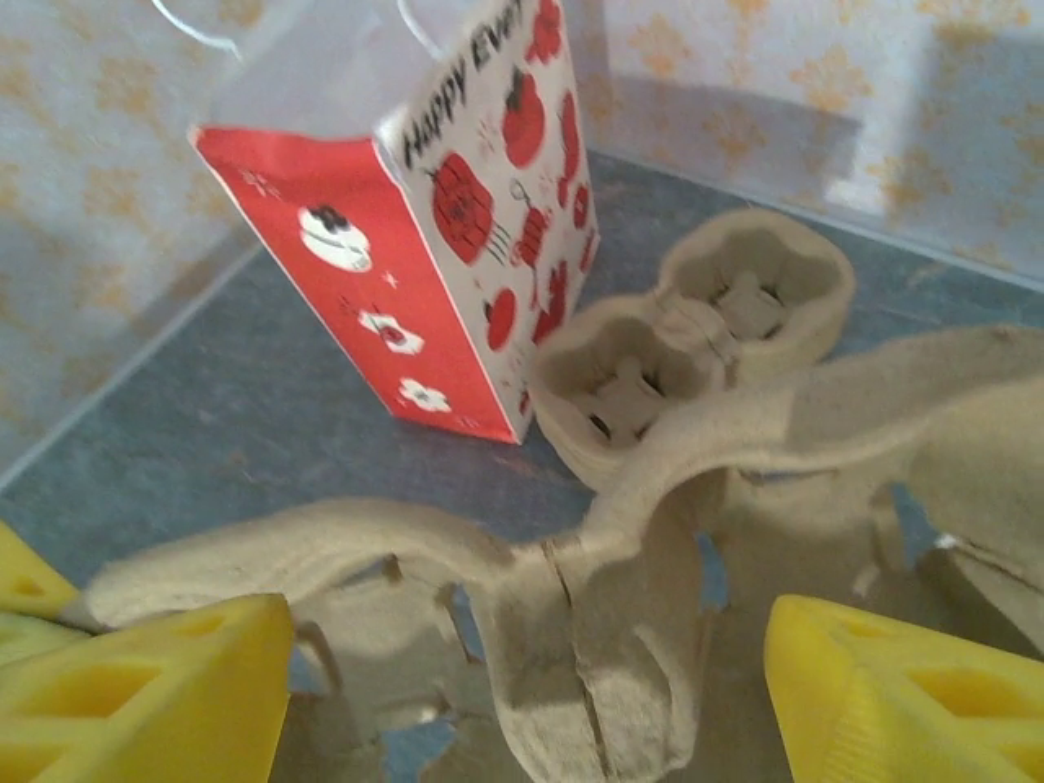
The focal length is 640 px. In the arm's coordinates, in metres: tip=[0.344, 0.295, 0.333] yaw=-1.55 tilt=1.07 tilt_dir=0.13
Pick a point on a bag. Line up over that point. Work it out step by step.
Bag: pixel (397, 145)
Spot straight below the gripper: (564, 666)
Error right in the picture: about -0.066 m
Error up in the picture: about 0.208 m
Picture right, in the arm's axes = (cos(yaw), sin(yaw)) = (cos(-1.55), sin(-1.55)) = (0.021, -1.000)
Picture up, in the arm's axes = (-sin(yaw), cos(yaw)) = (1.000, 0.021)
Move = error right * picture right + error up * picture up = -0.066 * (0.021, -1.000) + 0.208 * (1.000, 0.021) = (0.207, 0.070) m
New position = tip + move = (0.344, 0.295) + (0.207, 0.070) = (0.551, 0.365) m
Length of the move = sqrt(0.207^2 + 0.070^2) = 0.219 m
Lined up already (within 0.02 m)? 0.219 >= 0.02, so no
